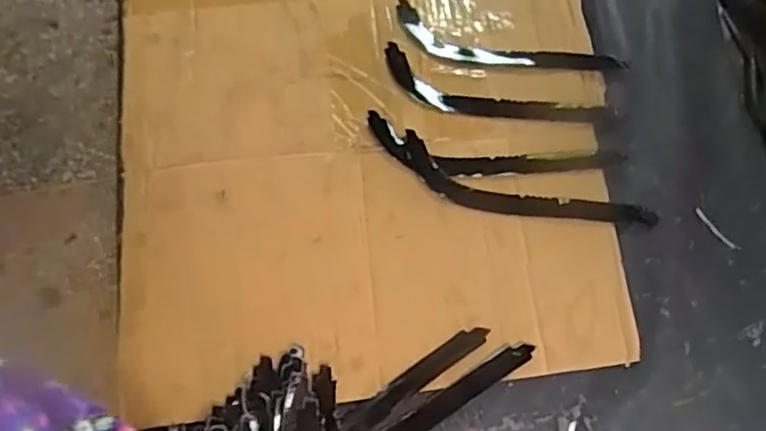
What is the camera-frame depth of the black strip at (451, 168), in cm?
55.3
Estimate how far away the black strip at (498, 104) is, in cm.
57.8
